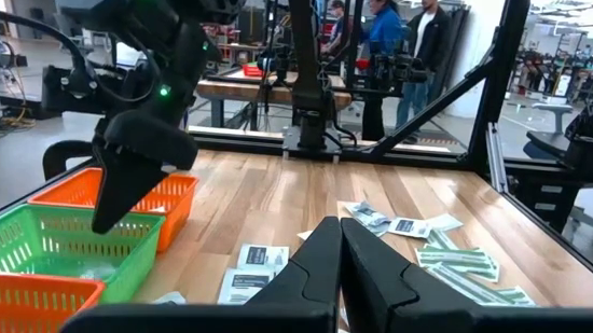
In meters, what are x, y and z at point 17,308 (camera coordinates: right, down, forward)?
(-0.214, 0.110, 0.272)

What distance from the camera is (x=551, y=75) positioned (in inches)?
144.79

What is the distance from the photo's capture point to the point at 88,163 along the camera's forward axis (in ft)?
1.984

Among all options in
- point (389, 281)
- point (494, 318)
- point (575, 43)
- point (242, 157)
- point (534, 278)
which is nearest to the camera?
point (494, 318)

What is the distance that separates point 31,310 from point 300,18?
536 mm

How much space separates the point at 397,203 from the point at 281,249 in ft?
0.786

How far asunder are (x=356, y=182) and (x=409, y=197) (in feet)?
0.328

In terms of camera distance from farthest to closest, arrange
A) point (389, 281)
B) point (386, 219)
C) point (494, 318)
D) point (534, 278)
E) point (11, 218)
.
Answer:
1. point (386, 219)
2. point (534, 278)
3. point (11, 218)
4. point (389, 281)
5. point (494, 318)

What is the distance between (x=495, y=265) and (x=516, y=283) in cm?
3.2

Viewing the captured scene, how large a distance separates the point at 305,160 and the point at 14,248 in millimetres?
500

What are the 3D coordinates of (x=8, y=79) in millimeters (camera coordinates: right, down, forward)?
(-2901, -878, 3656)

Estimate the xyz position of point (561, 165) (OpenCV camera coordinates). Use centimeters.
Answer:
(61.5, -0.3, 77.6)

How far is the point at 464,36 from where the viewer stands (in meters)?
3.409

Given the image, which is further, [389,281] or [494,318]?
[389,281]

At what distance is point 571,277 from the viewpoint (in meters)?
0.396

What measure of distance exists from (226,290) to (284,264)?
7.2cm

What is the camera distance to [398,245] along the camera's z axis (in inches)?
17.45

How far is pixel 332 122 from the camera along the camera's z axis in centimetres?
77.4

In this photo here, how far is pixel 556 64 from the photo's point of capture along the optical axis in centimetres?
363.7

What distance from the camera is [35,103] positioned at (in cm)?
318.4

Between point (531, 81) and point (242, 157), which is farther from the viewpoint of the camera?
point (531, 81)

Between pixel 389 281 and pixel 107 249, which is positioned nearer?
pixel 389 281

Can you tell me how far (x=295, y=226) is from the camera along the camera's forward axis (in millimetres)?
478
